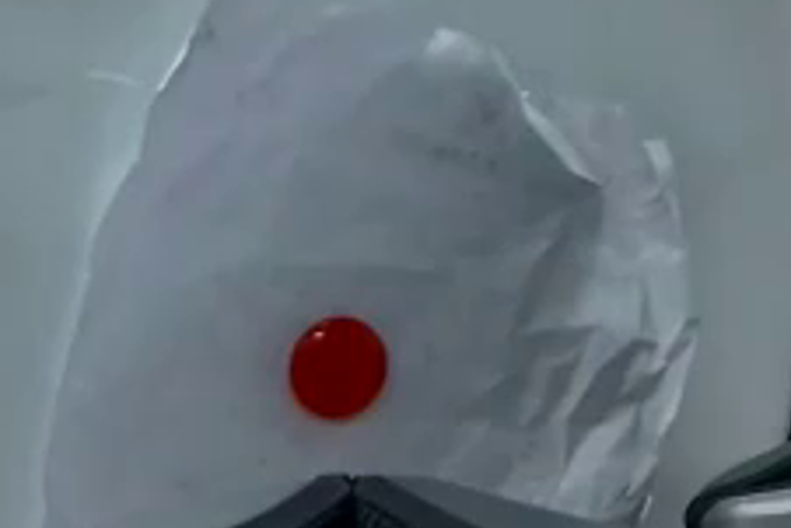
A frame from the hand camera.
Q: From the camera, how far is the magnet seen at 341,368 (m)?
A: roughly 0.153 m
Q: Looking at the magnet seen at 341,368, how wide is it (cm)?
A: roughly 3.0 cm
